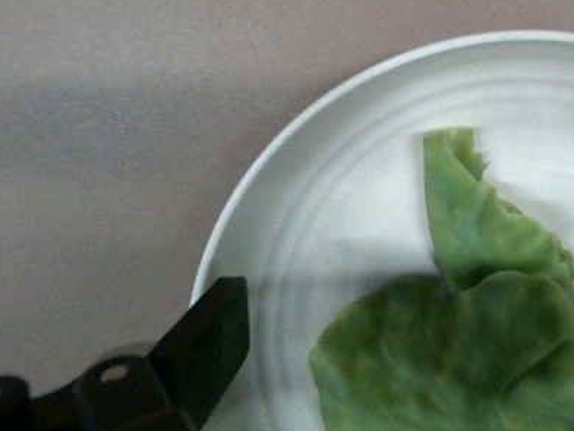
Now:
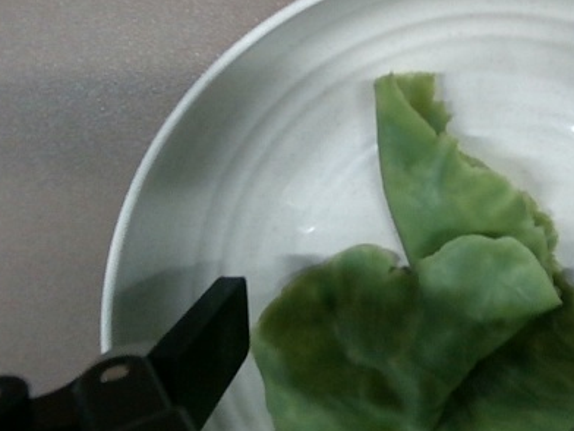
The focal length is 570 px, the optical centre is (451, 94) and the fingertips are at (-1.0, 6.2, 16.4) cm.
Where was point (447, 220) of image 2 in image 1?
[485, 255]
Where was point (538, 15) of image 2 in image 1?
[565, 81]
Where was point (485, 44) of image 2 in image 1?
[518, 103]
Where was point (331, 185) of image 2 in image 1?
[381, 222]
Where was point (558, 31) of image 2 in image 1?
out of view
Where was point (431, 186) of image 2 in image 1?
[471, 227]
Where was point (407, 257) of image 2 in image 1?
[449, 287]
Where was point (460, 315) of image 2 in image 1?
[499, 339]
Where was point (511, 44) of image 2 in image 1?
[541, 104]
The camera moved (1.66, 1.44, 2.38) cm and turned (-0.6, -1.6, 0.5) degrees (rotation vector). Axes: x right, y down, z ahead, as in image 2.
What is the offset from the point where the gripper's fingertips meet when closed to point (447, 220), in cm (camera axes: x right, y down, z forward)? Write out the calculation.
Same point in image 1: (485, 255)
Lens distortion: small
With the camera's turn undone = (485, 255) rotated by (0.6, 1.6, -0.5) degrees = (502, 249)
Parallax in x = 502 − 447 = 55 px
Pixels from centre = 502 − 451 = 51 px
Depth = (focal length × move right − pixels from centre × move ahead) / parallax = (570 × 1.66 − 51 × 2.38) / 55 = (946.2 − 121.38) / 55 = 824.82 / 55 = 15.0 cm
Right of the camera = (x − centre x) × depth / focal length = (447 − 451) × 15.0 / 570 = -0.1 cm
Down from the camera = (y − centre y) × depth / focal length = (220 − 94) × 15.0 / 570 = 3.3 cm
From the fingertips = (right, down, depth) − fingertips = (-0.1, 3.3, 15.0) − (-1.0, 6.2, 16.4) = (0.9, -2.9, -1.4) cm
Between the fingers? no
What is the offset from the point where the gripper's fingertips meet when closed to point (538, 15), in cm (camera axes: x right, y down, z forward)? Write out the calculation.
Same point in image 1: (565, 81)
Lens distortion: small
With the camera's turn undone = (565, 81) rotated by (0.6, 1.6, -0.5) degrees = (582, 74)
Parallax in y = 74 − 15 = 59 px
Pixels from centre = 74 − 94 = -20 px
Depth = (focal length × move down − pixels from centre × move ahead) / parallax = (570 × 1.44 − (-20) × 2.38) / 59 = (820.8 − (-47.6)) / 59 = 868.4 / 59 = 14.7 cm
Right of the camera = (x − centre x) × depth / focal length = (538 − 451) × 14.7 / 570 = 2.2 cm
Down from the camera = (y − centre y) × depth / focal length = (15 − 94) × 14.7 / 570 = -2.0 cm
From the fingertips = (right, down, depth) − fingertips = (2.2, -2.0, 14.7) − (-1.0, 6.2, 16.4) = (3.2, -8.2, -1.7) cm
Between the fingers? no
